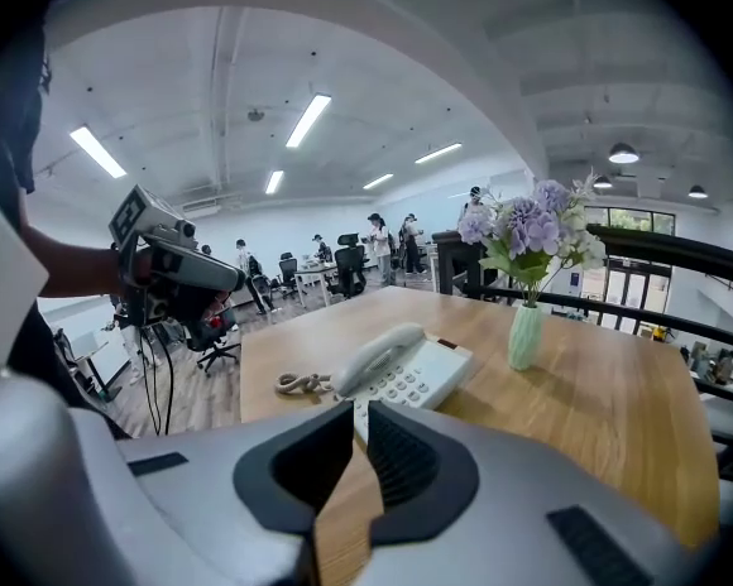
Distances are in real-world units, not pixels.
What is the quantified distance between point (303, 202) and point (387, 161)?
2716 millimetres

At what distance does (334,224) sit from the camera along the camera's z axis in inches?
224.67

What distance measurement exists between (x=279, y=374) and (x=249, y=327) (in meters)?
3.31

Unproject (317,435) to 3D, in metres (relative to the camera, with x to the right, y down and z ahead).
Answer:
(-0.021, 0.061, 0.068)

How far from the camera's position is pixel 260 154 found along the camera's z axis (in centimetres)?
341.0

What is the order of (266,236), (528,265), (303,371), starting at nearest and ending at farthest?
(528,265) → (303,371) → (266,236)

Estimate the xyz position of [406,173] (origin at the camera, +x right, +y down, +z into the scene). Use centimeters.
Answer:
(118.2, -352.4, 513.2)

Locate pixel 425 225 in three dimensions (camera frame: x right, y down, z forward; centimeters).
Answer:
(163.2, -188.7, 509.1)

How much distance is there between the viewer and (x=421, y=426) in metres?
0.07

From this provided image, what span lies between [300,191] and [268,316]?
391.5 cm

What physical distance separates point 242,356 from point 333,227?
5.68m

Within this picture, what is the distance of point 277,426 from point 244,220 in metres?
6.09

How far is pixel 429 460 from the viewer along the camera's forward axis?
0.05 m

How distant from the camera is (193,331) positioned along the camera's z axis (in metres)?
1.62

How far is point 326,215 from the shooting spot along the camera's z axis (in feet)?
18.41

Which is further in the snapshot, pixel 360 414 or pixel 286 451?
pixel 360 414

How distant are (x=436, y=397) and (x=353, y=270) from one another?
8.282 feet

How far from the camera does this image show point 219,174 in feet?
10.97

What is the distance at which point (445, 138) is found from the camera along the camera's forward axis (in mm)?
3765

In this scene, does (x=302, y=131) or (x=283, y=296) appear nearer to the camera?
(x=302, y=131)

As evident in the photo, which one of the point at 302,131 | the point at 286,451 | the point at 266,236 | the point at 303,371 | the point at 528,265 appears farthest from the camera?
the point at 266,236

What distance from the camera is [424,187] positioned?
4.91 meters

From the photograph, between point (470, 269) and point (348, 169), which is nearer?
point (470, 269)
